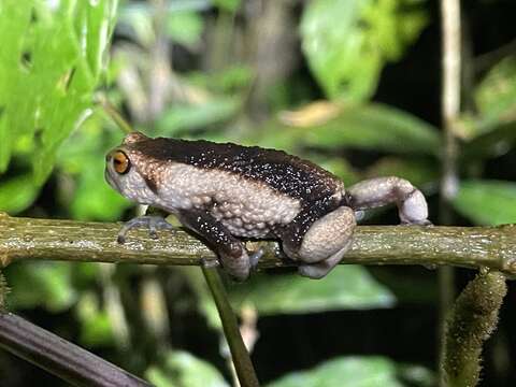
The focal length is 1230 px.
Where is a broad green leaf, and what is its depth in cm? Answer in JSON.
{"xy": [359, 132], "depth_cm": 27.1}
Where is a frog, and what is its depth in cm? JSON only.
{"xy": [251, 200], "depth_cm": 18.1}
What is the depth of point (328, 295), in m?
0.26
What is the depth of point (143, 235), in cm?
16.3
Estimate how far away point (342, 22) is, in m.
0.30
